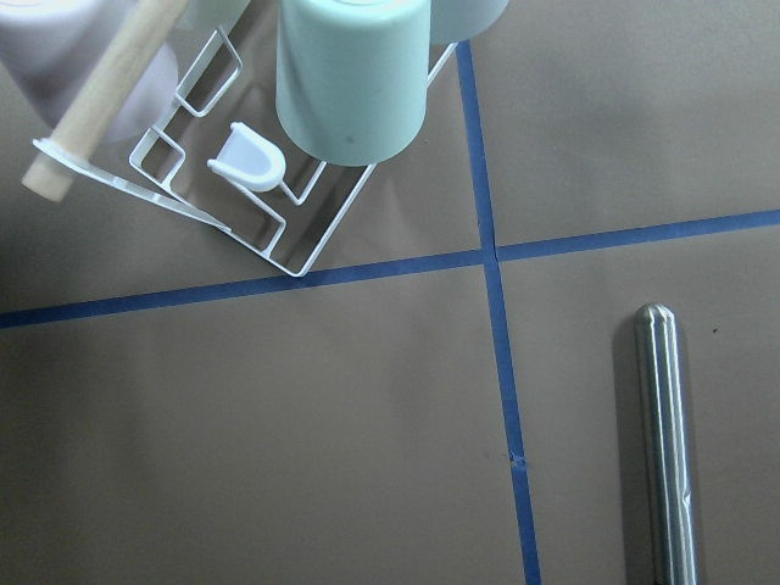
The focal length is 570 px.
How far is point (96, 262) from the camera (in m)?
0.369
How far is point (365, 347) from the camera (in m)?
0.367
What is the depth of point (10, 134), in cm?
36.9
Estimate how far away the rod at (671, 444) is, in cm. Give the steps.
True size ≈ 2.6 cm
Endpoints: (646, 446), (688, 443)
Size in the image = √((688 - 646)² + (446 - 443)²) = 42 px
Distance = focal length × true size / size in the image = 570 × 2.6 / 42 = 35.3 cm
